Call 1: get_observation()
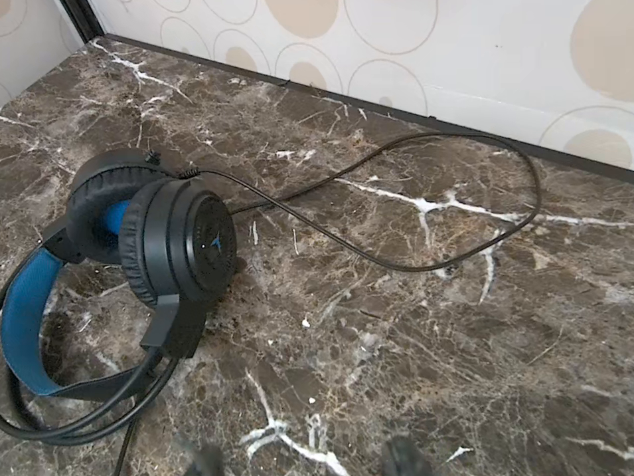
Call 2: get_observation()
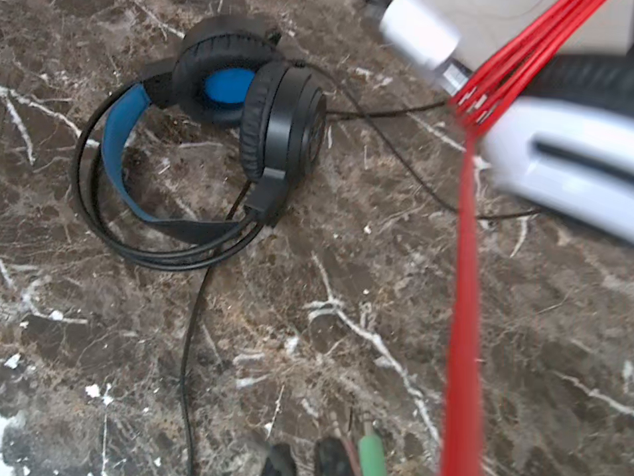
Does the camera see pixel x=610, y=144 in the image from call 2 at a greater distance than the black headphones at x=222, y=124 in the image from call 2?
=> no
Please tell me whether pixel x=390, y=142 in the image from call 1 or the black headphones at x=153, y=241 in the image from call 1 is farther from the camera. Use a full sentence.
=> Between the black headphones at x=153, y=241 in the image from call 1 and pixel x=390, y=142 in the image from call 1, the one that lies farther from the camera is pixel x=390, y=142 in the image from call 1.
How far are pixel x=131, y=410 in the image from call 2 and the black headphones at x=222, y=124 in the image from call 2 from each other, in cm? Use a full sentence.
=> The estimated distance from the black headphones at x=222, y=124 in the image from call 2 to pixel x=131, y=410 in the image from call 2 is 24.3 centimetres.
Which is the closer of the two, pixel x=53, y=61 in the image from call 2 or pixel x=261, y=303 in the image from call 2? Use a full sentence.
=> Looking at pixel x=53, y=61 in the image from call 2 and pixel x=261, y=303 in the image from call 2, the camera sits closer to pixel x=261, y=303 in the image from call 2.
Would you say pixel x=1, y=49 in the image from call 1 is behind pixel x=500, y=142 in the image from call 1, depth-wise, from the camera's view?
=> yes
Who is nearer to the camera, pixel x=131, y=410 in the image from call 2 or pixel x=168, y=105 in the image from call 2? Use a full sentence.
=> Comparing pixel x=131, y=410 in the image from call 2 and pixel x=168, y=105 in the image from call 2, the smaller distance from the camera belongs to pixel x=131, y=410 in the image from call 2.
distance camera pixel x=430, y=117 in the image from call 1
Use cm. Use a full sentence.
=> Measured from the camera, pixel x=430, y=117 in the image from call 1 is 49.8 centimetres away.
